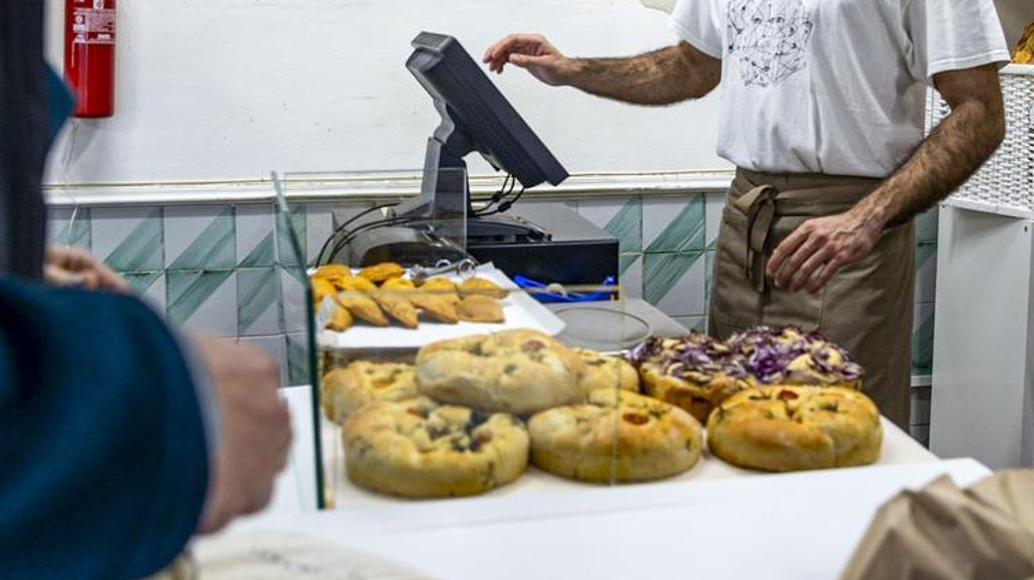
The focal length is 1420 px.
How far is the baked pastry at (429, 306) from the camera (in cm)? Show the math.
Endpoints: (408, 300), (456, 309)
Physical size ≈ 4.6 cm
Size in the image = √((456 − 408)² + (309 − 300)²) = 49 px
Depth = focal length × physical size / size in the image = 1420 × 4.6 / 49 = 133.3 cm
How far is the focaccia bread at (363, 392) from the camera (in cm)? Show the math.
Endpoints: (321, 403), (413, 366)
Physical size ≈ 8.9 cm
Size in the image = √((413 − 321)² + (403 − 366)²) = 99 px
Depth = focal length × physical size / size in the image = 1420 × 8.9 / 99 = 127.7 cm
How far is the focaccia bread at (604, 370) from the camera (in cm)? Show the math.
Endpoints: (575, 349), (639, 391)
Physical size ≈ 7.5 cm
Size in the image = √((639 − 575)² + (391 − 349)²) = 77 px
Depth = focal length × physical size / size in the image = 1420 × 7.5 / 77 = 138.3 cm
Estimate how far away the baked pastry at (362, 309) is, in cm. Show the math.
Endpoints: (342, 291), (386, 326)
Physical size ≈ 5.0 cm
Size in the image = √((386 − 342)² + (326 − 291)²) = 56 px
Depth = focal length × physical size / size in the image = 1420 × 5.0 / 56 = 126.8 cm
